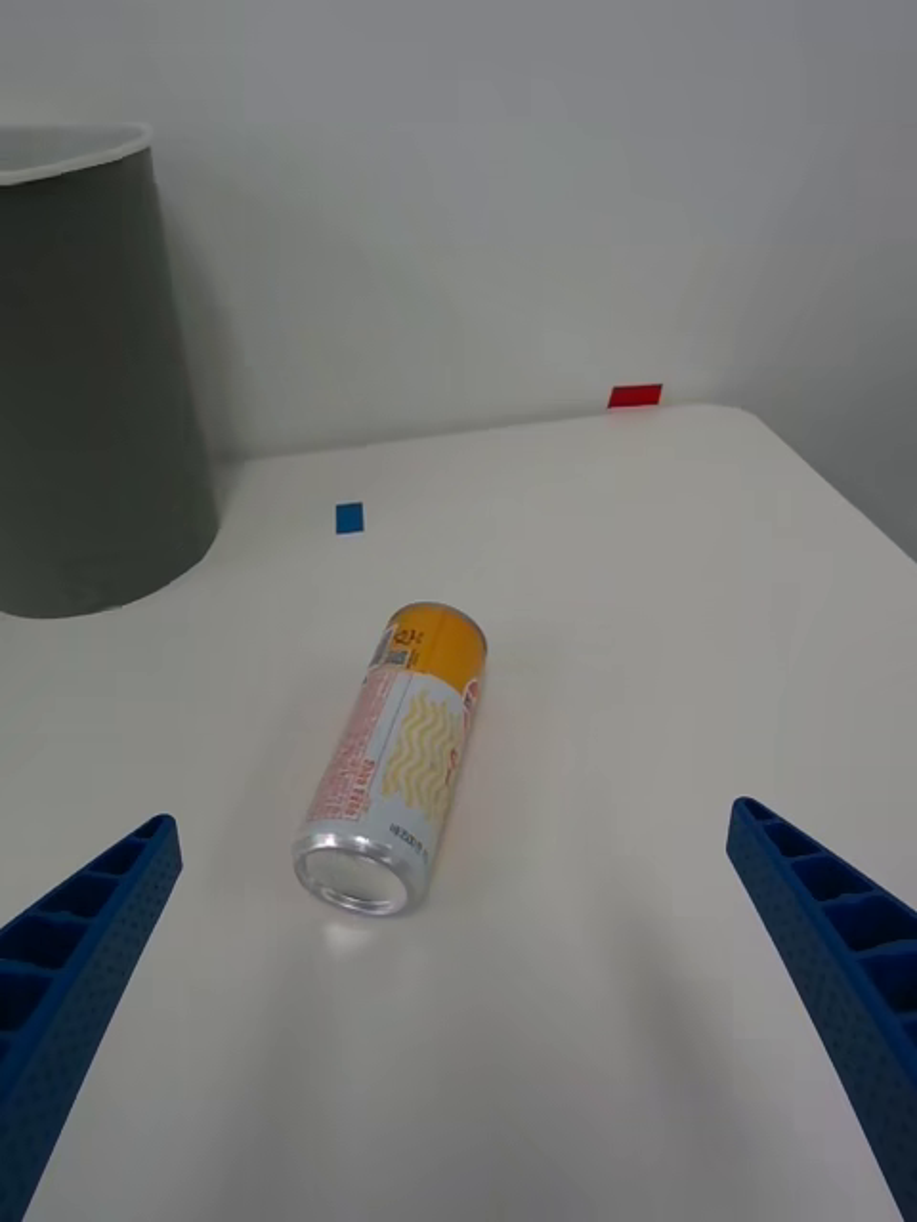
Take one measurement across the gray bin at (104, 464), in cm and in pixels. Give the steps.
Physical span: about 27.2 cm
Opposite edges: (108, 126), (108, 606)
Span in the image = 606 - 126 = 480 px
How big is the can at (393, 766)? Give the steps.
Physical span: about 14.0 cm
Opposite edges: (346, 908), (447, 606)
Span in the image = sqrt((447 - 346)^2 + (908 - 606)^2) = 318 px
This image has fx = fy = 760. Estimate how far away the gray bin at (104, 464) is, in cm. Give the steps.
Distance = focal length * physical span / span in the image = 760 * 27.2 / 480 = 43.1 cm
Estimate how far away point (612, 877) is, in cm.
30.2
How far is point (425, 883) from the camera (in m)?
0.28
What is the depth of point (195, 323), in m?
0.53
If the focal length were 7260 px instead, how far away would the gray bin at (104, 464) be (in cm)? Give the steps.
Distance = focal length * physical span / span in the image = 7260 * 27.2 / 480 = 411.4 cm
